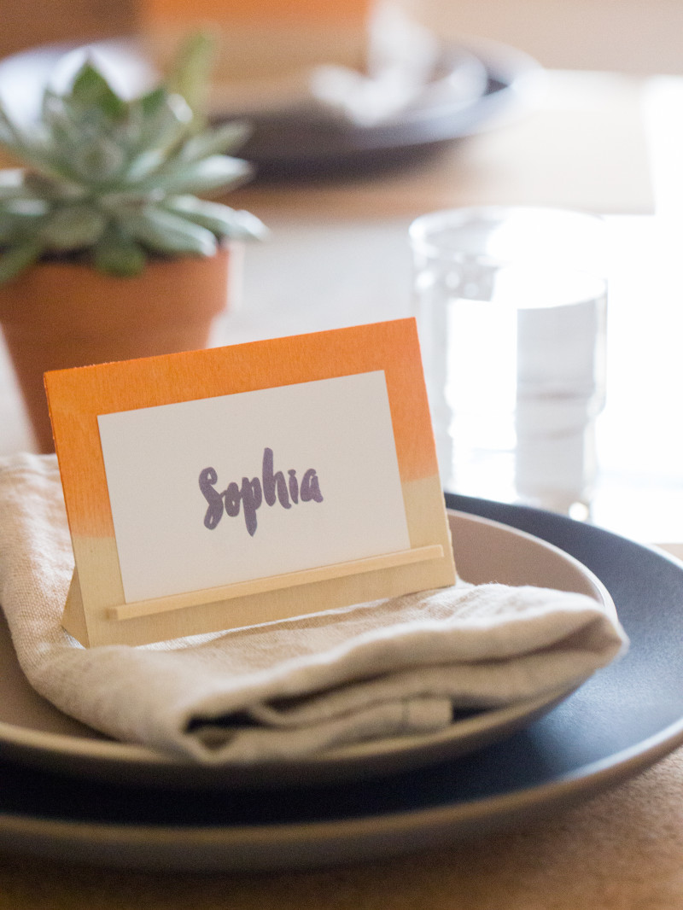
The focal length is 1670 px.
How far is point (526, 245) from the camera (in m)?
0.640
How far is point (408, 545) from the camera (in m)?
0.448
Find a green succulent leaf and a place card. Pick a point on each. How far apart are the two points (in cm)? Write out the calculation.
Green succulent leaf: pixel (199, 176), depth ≈ 63.5 cm
Place card: pixel (246, 483), depth ≈ 43.3 cm
Gap across the image ≈ 11.7 cm
Depth gap = 63.5 − 43.3 = 20.2 cm
Straight-line distance = √(gap across the image² + depth gap²) = √(11.7² + 20.2²) = 23.3 cm
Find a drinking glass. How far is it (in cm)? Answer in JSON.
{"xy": [514, 350], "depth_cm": 61.2}
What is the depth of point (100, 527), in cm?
42.3
